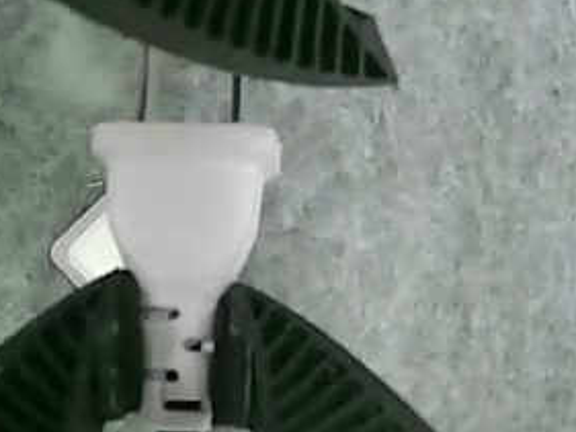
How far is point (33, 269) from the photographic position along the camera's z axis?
0.815ft

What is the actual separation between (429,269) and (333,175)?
0.052 m

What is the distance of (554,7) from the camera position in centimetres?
36.1

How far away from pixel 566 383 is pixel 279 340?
0.270 meters

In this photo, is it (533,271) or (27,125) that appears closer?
(27,125)

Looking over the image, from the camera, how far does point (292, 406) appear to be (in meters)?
0.106

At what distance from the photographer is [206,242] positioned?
0.402 feet

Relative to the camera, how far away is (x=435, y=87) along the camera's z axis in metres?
0.327

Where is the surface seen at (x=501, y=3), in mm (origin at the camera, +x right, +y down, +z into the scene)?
(79, -79, 345)

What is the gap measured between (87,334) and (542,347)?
271mm

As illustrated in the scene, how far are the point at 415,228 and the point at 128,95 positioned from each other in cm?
11.4

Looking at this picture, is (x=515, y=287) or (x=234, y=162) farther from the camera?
(x=515, y=287)

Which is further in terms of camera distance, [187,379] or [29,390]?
[187,379]

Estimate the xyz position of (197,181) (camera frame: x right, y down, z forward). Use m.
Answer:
(-0.012, -0.005, 0.122)

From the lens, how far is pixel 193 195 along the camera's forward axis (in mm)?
122

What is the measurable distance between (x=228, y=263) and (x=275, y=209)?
0.546 ft

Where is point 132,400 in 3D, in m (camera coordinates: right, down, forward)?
(-0.021, 0.024, 0.122)

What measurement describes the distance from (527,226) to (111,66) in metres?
0.173

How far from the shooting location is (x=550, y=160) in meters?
0.358

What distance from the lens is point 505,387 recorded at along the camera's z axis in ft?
1.125

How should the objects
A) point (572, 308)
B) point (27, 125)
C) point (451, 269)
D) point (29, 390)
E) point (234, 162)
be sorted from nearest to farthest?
point (29, 390) < point (234, 162) < point (27, 125) < point (451, 269) < point (572, 308)

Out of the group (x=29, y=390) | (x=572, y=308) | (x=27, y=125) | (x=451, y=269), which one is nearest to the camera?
(x=29, y=390)

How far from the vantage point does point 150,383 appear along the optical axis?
0.413ft
